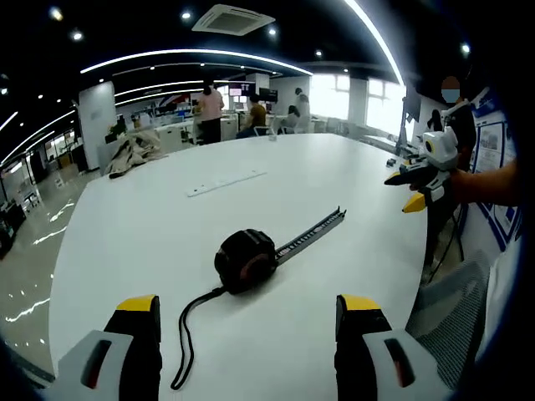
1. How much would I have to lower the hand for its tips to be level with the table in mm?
~125 millimetres
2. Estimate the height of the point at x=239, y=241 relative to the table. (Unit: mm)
~83 millimetres
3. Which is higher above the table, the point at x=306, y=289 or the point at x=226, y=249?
the point at x=226, y=249
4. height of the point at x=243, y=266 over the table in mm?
~64 millimetres
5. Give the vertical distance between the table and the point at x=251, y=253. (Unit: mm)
~77 millimetres
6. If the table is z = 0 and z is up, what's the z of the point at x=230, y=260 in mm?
~69 millimetres
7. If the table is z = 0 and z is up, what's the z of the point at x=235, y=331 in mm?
~0 millimetres
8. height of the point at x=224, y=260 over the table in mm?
~65 millimetres
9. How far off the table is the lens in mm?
~238 millimetres
